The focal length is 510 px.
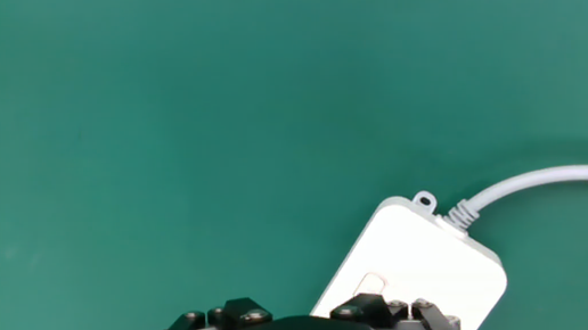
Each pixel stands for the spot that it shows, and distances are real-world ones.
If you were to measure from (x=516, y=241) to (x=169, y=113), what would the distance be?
21.3 centimetres

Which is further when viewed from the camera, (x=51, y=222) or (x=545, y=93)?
(x=51, y=222)

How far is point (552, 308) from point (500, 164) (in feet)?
0.273

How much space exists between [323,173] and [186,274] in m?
0.110

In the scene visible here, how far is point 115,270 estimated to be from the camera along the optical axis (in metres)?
0.337

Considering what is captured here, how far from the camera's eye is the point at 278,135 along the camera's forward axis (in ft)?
0.986

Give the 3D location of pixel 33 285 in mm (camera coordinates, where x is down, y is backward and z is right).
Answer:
(81, -354, -176)

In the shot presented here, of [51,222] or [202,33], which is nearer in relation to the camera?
[202,33]

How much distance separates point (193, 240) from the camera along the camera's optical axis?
32.1cm

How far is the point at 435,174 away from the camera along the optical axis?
0.281 m

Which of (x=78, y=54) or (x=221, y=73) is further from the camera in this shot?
(x=78, y=54)

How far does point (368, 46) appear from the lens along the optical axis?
0.926ft

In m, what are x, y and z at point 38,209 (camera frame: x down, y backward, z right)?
(0.030, -0.346, -0.169)

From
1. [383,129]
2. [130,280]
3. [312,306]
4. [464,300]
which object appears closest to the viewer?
[464,300]

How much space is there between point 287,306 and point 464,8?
196 millimetres

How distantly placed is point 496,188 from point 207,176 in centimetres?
16.5

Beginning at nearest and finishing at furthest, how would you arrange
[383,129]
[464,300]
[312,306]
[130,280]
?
[464,300]
[383,129]
[312,306]
[130,280]

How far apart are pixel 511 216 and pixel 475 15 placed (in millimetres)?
108

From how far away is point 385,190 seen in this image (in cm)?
28.9

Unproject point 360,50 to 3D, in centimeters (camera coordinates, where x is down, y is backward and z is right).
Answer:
(-6.3, -28.4, 3.7)

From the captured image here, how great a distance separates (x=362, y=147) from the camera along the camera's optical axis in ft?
0.949

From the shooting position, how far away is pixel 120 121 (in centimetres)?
32.4

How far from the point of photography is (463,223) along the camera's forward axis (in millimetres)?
265
